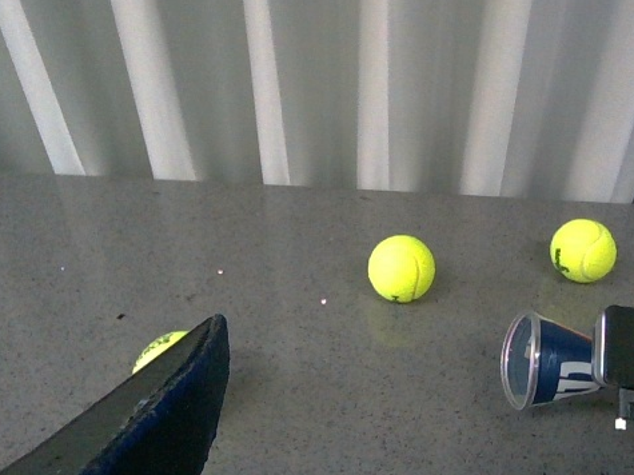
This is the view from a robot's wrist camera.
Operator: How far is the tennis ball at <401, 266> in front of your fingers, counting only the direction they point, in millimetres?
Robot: 356 mm.
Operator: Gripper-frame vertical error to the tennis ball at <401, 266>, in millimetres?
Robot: Down: 225 mm.
